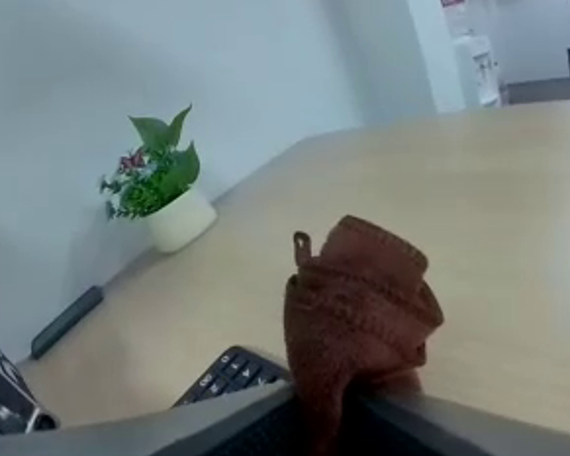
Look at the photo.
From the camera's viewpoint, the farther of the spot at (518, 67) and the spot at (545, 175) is the spot at (518, 67).
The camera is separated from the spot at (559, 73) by 3.67m.
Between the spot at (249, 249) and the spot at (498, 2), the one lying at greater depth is the spot at (498, 2).
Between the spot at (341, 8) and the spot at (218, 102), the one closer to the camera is the spot at (218, 102).
